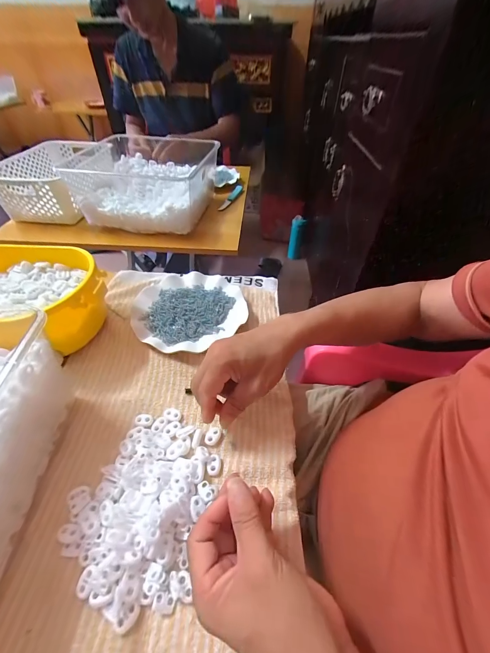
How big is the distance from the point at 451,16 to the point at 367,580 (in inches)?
20.95

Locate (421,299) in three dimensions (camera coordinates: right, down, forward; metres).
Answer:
(0.233, -0.035, 0.369)

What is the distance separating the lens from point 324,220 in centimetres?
115.1

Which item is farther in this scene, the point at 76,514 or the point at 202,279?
the point at 202,279

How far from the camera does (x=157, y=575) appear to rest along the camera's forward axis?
24.2cm

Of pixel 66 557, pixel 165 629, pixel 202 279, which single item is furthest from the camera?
pixel 202 279

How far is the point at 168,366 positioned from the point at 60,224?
55.3 cm

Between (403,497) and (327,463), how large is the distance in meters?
0.094

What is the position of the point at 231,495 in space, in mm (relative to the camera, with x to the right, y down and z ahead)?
(-11, 137, 227)

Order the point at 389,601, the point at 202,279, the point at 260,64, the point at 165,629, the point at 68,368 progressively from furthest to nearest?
the point at 260,64, the point at 202,279, the point at 68,368, the point at 165,629, the point at 389,601

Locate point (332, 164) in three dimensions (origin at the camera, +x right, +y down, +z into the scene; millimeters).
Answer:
(332, -621, 1070)

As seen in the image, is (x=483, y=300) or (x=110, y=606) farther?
(x=483, y=300)

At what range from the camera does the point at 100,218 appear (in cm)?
66.4

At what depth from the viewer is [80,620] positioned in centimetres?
23.4

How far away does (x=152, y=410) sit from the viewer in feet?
1.181

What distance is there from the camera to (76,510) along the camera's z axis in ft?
0.910

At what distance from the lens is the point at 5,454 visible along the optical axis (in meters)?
0.235

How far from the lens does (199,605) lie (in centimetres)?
19.5

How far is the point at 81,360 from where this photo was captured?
1.363ft

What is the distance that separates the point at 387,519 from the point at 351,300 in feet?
0.792

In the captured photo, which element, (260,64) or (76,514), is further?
(260,64)

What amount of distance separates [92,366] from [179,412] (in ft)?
0.543
